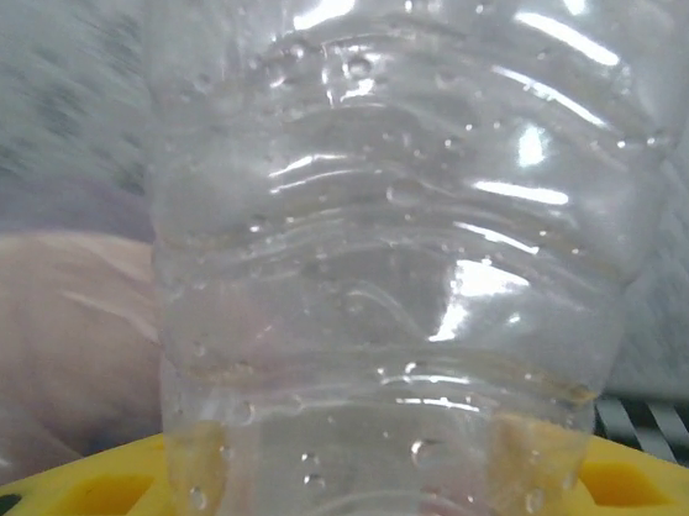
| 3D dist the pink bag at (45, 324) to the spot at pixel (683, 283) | 69.3 centimeters |
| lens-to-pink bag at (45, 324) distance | 32.5 centimeters |
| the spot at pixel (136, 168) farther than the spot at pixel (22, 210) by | 16.6 centimeters |
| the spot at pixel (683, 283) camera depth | 60.6 centimeters |
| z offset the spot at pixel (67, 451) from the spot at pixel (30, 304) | 5.3 centimeters |
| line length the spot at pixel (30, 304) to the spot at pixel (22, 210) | 6.6 centimeters |
